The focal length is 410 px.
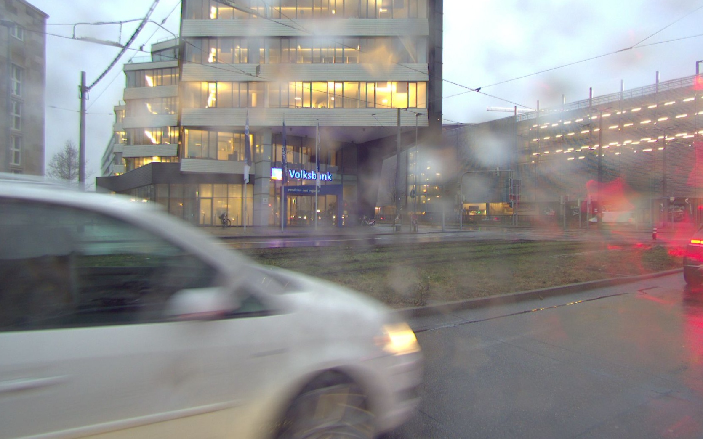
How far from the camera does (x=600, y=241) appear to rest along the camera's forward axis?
780 inches

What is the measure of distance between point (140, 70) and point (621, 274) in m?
10.7

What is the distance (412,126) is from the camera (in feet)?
117

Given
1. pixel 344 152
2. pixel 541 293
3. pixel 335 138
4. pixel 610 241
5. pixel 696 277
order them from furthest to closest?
1. pixel 344 152
2. pixel 335 138
3. pixel 610 241
4. pixel 696 277
5. pixel 541 293

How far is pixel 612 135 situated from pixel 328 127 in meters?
64.8

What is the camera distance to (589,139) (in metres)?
80.8

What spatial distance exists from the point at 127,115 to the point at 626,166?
81.8 m

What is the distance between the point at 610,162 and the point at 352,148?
57835mm

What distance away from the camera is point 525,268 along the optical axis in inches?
397

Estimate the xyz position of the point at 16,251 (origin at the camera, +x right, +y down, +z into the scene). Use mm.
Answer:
(-1447, 132, 1731)

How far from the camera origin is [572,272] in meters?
9.64

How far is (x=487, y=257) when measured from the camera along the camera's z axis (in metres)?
12.4

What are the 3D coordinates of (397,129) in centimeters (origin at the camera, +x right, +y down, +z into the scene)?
(343, -653, 3126)

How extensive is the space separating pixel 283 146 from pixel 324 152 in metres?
16.3

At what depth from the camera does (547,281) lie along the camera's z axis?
27.1 feet

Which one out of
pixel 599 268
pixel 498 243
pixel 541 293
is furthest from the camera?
pixel 498 243

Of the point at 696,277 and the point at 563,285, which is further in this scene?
the point at 696,277

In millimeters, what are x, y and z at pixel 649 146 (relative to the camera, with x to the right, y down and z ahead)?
(50792, -12106, 72805)

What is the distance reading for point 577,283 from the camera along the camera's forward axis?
27.9 feet

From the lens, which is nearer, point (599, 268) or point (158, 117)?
point (599, 268)

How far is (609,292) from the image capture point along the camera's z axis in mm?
7932

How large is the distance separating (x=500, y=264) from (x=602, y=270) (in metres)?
2.26
